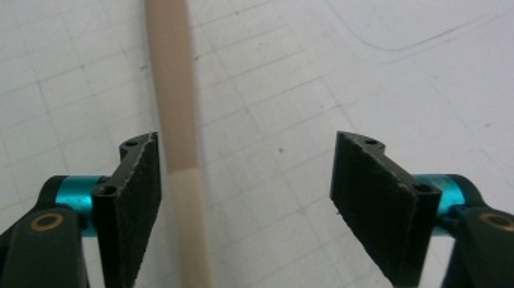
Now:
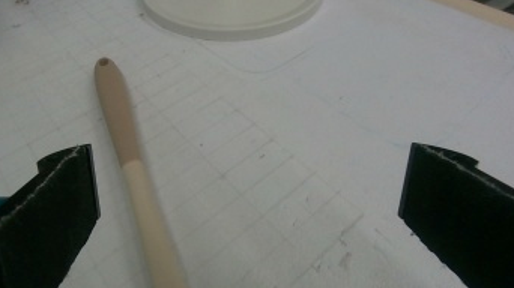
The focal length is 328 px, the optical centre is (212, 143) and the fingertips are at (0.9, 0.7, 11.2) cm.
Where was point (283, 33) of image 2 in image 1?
out of view
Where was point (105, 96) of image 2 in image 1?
[158, 35]
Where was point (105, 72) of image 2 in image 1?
out of view
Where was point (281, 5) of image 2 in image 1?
out of view
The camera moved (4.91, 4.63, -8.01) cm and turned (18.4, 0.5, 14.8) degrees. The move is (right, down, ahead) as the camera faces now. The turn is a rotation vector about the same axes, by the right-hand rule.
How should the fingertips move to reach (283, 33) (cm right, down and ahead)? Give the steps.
Match in image 1: out of view, so can't triangulate
Depth ≈ 32.1 cm
Right of the camera = (x − centre x) × depth ÷ focal length = (283 − 212) × 32.1 ÷ 328 = 6.9 cm
Down from the camera = (y − centre y) × depth ÷ focal length = (33 − 143) × 32.1 ÷ 328 = -10.8 cm
Offset = (right, down, depth) − fingertips = (6.9, -10.8, 32.1) − (0.9, 0.7, 11.2) = (6.0, -11.5, 20.9) cm
Between the fingers? no
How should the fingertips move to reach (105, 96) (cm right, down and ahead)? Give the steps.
Match in image 1: (158, 35)
Lens distortion: small
Corrected for the turn = (158, 35) rotated by (-18.4, -0.5, -14.8) degrees = (146, 160)
Shift in y = 160 − 96 = 64 px
Pixels from centre = 160 − 143 = 17 px
Depth = (focal length × move down − pixels from centre × move ahead) ÷ shift = (328 × 4.63 − 17 × (-8.01)) ÷ 64 = (1518.64 − (-136.17)) ÷ 64 = 1654.81 ÷ 64 = 25.9 cm
Right of the camera = (x − centre x) × depth ÷ focal length = (105 − 212) × 25.9 ÷ 328 = -8.4 cm
Down from the camera = (y − centre y) × depth ÷ focal length = (96 − 143) × 25.9 ÷ 328 = -3.7 cm
Offset = (right, down, depth) − fingertips = (-8.4, -3.7, 25.9) − (0.9, 0.7, 11.2) = (-9.3, -4.4, 14.7) cm
Between the fingers? no
